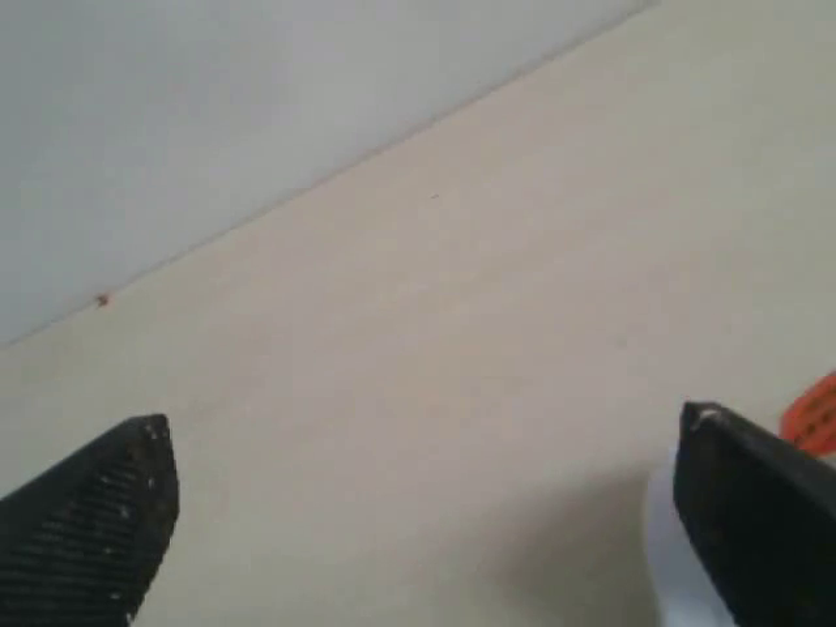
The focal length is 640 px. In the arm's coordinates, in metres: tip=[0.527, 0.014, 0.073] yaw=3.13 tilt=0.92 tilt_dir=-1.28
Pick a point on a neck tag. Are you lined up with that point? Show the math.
Neck tag: at (817, 409)
Going straight down, the gripper lands at: (541, 537)
Error right in the image: about 0.086 m
Error up in the image: about 0.032 m
Image right, in the arm's axes = (cos(yaw), sin(yaw)) = (cos(3.13), sin(3.13)) = (-1.000, 0.012)
Image up, in the arm's axes = (-sin(yaw), cos(yaw)) = (-0.012, -1.000)
Move = error right * image right + error up * image up = 0.086 * (-1.000, 0.012) + 0.032 * (-0.012, -1.000) = (-0.086, -0.031) m
Goal = tip + move = (0.527, 0.014) + (-0.086, -0.031) = (0.441, -0.017) m
Distance to move = sqrt((-0.086)^2 + (-0.031)^2) = 0.091 m
Lined up (within 0.02 m)? 0.091 >= 0.02, so no
